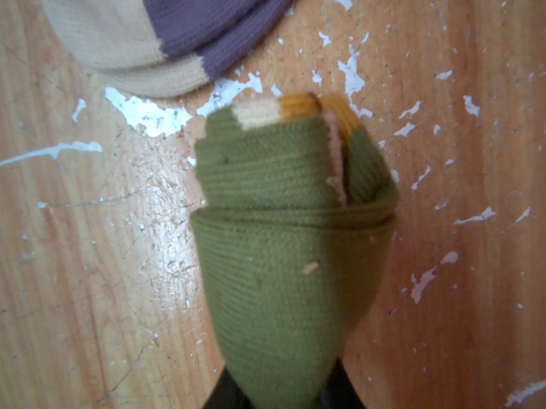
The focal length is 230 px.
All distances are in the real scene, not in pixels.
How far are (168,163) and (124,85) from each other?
35mm

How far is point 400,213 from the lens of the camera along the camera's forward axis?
114 mm

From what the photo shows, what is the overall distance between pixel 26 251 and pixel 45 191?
2.9 cm

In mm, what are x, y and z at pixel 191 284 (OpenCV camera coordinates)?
(-40, 37, 116)

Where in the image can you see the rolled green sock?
(288, 219)

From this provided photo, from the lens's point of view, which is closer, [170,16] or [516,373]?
[170,16]

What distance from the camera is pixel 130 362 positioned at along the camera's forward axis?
0.12m

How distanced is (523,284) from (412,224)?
72 millimetres

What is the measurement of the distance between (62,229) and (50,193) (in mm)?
17

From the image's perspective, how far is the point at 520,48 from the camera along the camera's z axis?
0.344 ft

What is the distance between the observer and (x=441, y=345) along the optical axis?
0.403ft

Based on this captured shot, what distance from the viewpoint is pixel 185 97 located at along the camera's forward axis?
10.6 centimetres

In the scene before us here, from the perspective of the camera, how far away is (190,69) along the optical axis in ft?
0.32

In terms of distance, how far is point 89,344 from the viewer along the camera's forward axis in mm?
119

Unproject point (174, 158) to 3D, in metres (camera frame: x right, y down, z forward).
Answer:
(-0.046, -0.020, 0.109)

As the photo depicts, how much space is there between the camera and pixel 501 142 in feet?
0.36

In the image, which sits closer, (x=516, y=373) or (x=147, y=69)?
(x=147, y=69)
